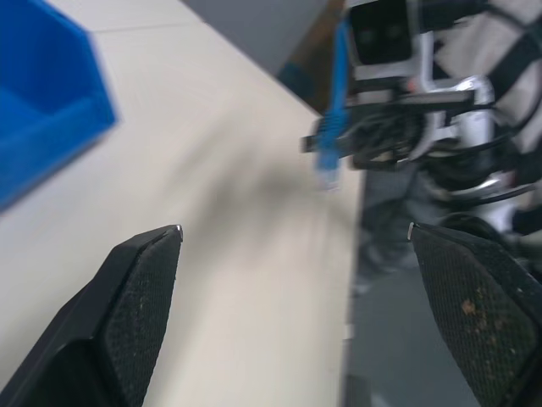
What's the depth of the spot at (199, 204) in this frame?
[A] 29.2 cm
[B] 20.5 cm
[A] 29.2 cm

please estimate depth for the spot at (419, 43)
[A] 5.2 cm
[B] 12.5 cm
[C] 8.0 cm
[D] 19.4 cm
[D] 19.4 cm

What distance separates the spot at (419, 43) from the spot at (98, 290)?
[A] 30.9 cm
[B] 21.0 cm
[B] 21.0 cm

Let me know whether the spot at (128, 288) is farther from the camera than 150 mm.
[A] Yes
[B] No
[B] No

